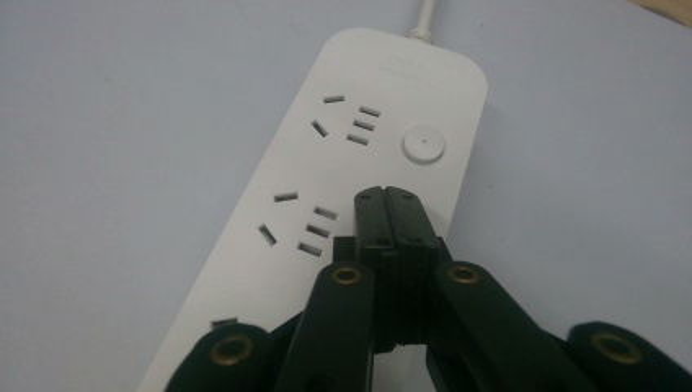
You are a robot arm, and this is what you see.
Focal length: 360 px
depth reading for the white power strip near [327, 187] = 11.7 centimetres
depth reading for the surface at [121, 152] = 15.8 centimetres
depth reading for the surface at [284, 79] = 17.5 centimetres
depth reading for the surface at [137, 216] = 14.7 centimetres
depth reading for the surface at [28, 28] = 18.9 centimetres
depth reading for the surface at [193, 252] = 14.1 centimetres
